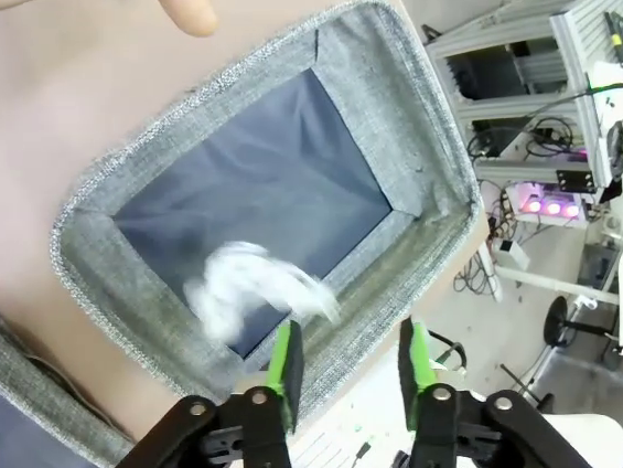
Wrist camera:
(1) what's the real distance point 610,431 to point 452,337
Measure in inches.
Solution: It comes to 63.8 inches.
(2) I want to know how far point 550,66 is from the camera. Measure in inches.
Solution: About 60.0 inches from the camera.
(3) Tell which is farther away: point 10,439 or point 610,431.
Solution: point 610,431
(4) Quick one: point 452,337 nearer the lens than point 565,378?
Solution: Yes.
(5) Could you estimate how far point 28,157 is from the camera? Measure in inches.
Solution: 8.9 inches.
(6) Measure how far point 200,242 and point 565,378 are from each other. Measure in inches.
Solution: Just about 123.0 inches.
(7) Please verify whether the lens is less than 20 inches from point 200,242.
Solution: Yes.
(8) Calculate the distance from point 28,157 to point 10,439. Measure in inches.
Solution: 8.8 inches
